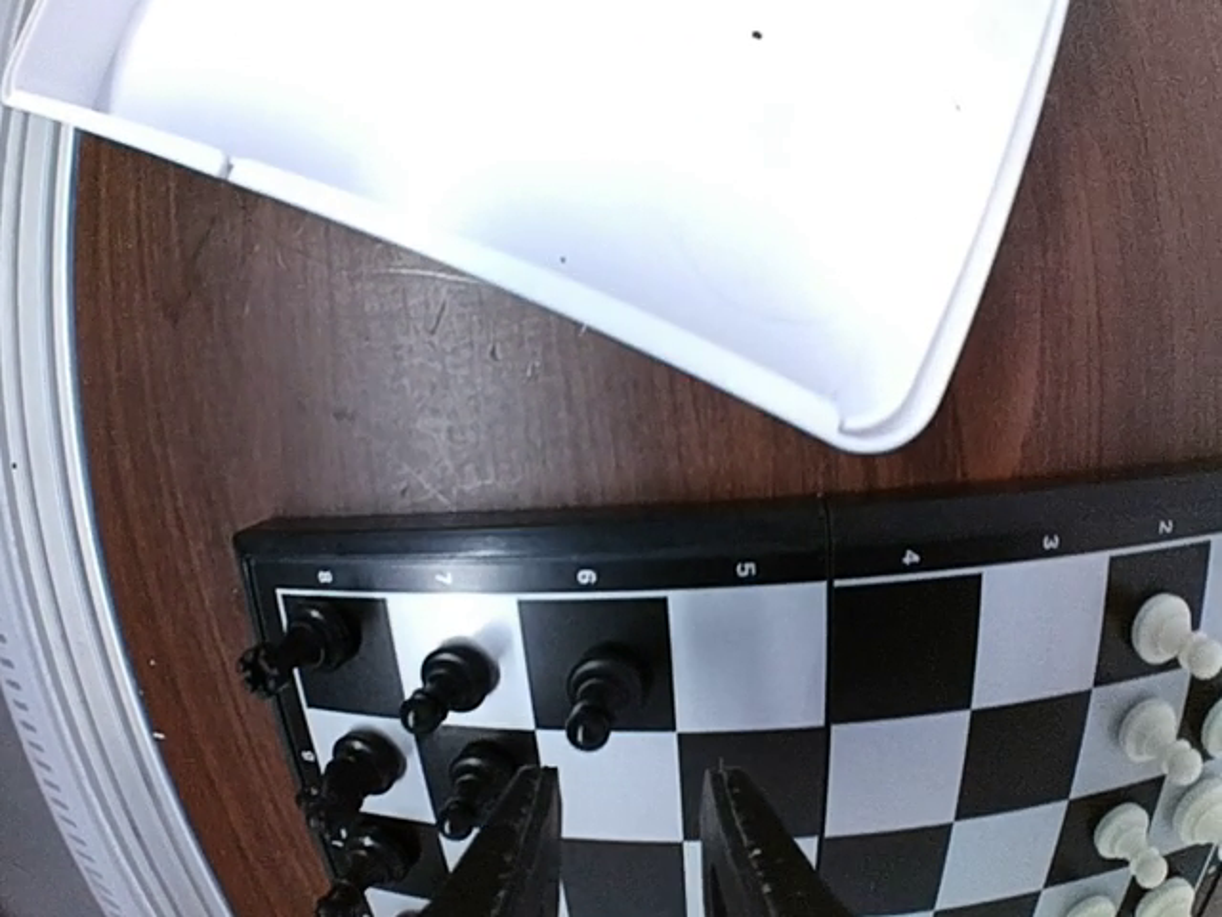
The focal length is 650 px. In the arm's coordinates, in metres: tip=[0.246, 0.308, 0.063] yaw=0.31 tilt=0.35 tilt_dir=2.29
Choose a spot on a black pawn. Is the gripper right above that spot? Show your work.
Black pawn: at (608, 682)
Where the gripper would land: (656, 699)
Error right in the picture ~ -0.010 m
Error up in the picture ~ 0.006 m
Picture right, in the arm's axes = (cos(yaw), sin(yaw)) = (cos(0.31), sin(0.31)) = (0.952, 0.305)
Picture up, in the arm's axes = (-sin(yaw), cos(yaw)) = (-0.305, 0.952)
Move = error right * picture right + error up * picture up = -0.010 * (0.952, 0.305) + 0.006 * (-0.305, 0.952) = (-0.011, 0.003) m
New position = tip + move = (0.246, 0.308) + (-0.011, 0.003) = (0.235, 0.311) m
Length of the move = sqrt((-0.011)**2 + 0.003**2) = 0.011 m
Lined up (within 0.02 m)? 0.011 < 0.02, so yes
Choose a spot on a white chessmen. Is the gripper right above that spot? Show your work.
White chessmen: at (1165, 635)
Where the gripper would land: (656, 699)
Error right in the picture ~ 0.115 m
Error up in the picture ~ 0.011 m
Picture right, in the arm's axes = (cos(yaw), sin(yaw)) = (cos(0.31), sin(0.31)) = (0.952, 0.305)
Picture up, in the arm's axes = (-sin(yaw), cos(yaw)) = (-0.305, 0.952)
Move = error right * picture right + error up * picture up = 0.115 * (0.952, 0.305) + 0.011 * (-0.305, 0.952) = (0.106, 0.046) m
New position = tip + move = (0.246, 0.308) + (0.106, 0.046) = (0.352, 0.354) m
Length of the move = sqrt(0.106**2 + 0.046**2) = 0.116 m
Lined up (within 0.02 m)? 0.116 >= 0.02, so no
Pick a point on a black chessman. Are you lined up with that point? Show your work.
Black chessman: at (319, 640)
Where the gripper would land: (656, 699)
Error right in the picture ~ -0.076 m
Error up in the picture ~ 0.010 m
Picture right, in the arm's axes = (cos(yaw), sin(yaw)) = (cos(0.31), sin(0.31)) = (0.952, 0.305)
Picture up, in the arm's axes = (-sin(yaw), cos(yaw)) = (-0.305, 0.952)
Move = error right * picture right + error up * picture up = -0.076 * (0.952, 0.305) + 0.010 * (-0.305, 0.952) = (-0.075, -0.014) m
New position = tip + move = (0.246, 0.308) + (-0.075, -0.014) = (0.171, 0.294) m
Length of the move = sqrt((-0.075)**2 + (-0.014)**2) = 0.076 m
Lined up (within 0.02 m)? 0.076 >= 0.02, so no
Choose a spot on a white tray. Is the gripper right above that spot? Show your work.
White tray: at (760, 191)
Where the gripper would land: (656, 699)
Error right in the picture ~ 0.022 m
Error up in the picture ~ 0.105 m
Picture right, in the arm's axes = (cos(yaw), sin(yaw)) = (cos(0.31), sin(0.31)) = (0.952, 0.305)
Picture up, in the arm's axes = (-sin(yaw), cos(yaw)) = (-0.305, 0.952)
Move = error right * picture right + error up * picture up = 0.022 * (0.952, 0.305) + 0.105 * (-0.305, 0.952) = (-0.011, 0.107) m
New position = tip + move = (0.246, 0.308) + (-0.011, 0.107) = (0.235, 0.415) m
Length of the move = sqrt((-0.011)**2 + 0.107**2) = 0.108 m
Lined up (within 0.02 m)? 0.108 >= 0.02, so no
